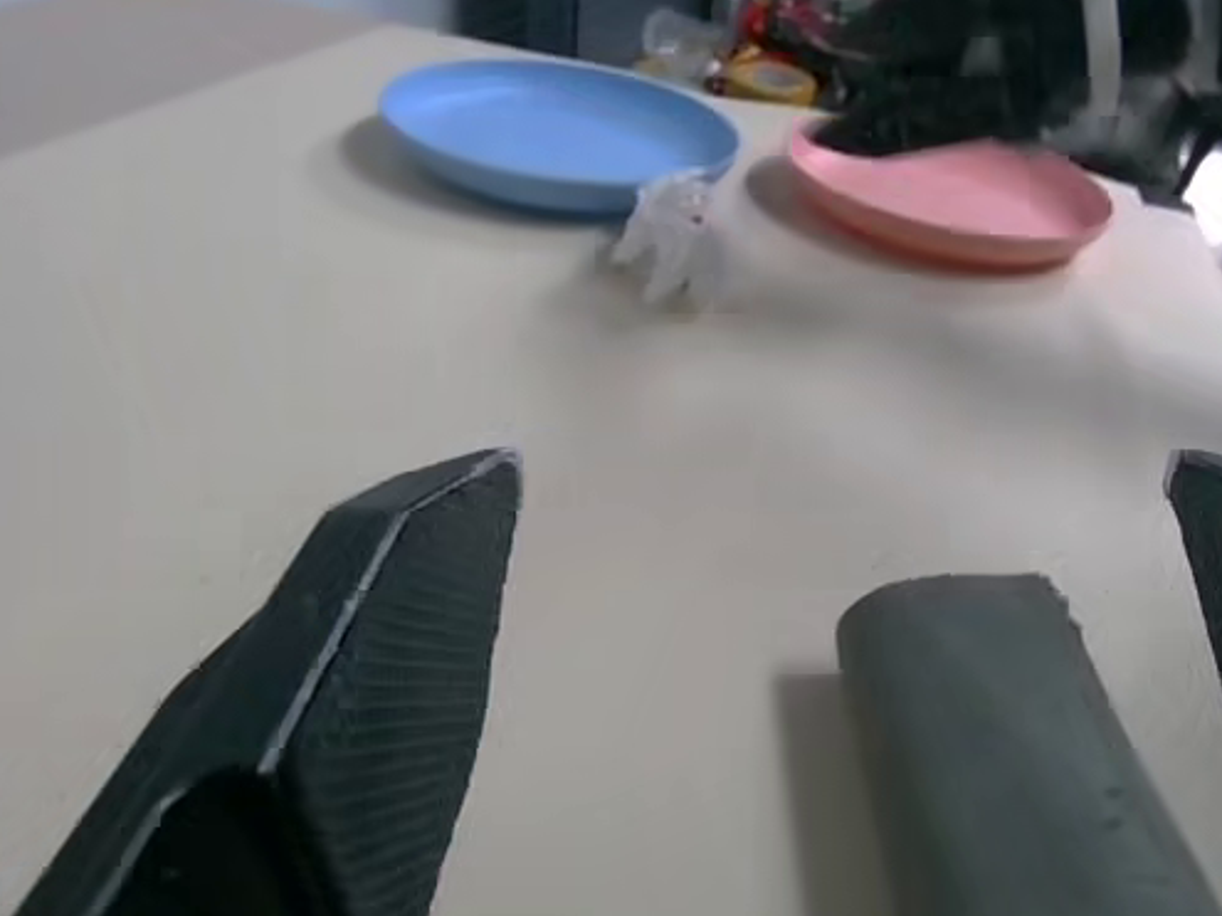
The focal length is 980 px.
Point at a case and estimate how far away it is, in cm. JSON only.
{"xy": [1025, 786], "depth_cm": 19.6}
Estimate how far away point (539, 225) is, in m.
0.475
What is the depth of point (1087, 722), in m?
0.211
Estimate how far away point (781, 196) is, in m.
0.558
